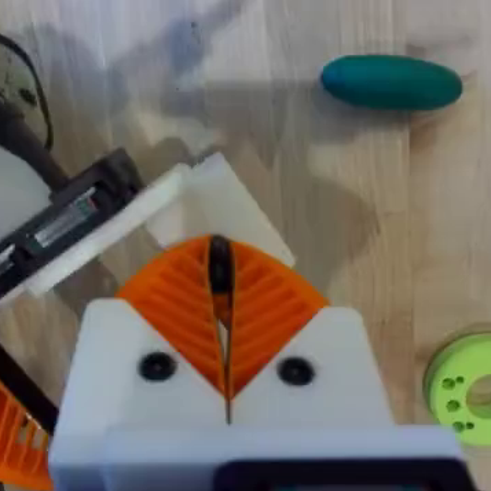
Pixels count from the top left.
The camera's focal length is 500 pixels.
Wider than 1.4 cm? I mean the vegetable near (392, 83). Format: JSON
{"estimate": true}

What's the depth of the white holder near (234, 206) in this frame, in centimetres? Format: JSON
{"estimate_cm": 19.4}

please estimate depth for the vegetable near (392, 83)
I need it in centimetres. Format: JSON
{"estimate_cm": 31.5}

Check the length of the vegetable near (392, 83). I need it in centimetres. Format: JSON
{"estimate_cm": 8.9}

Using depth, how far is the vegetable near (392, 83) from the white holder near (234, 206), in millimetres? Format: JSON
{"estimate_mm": 180}

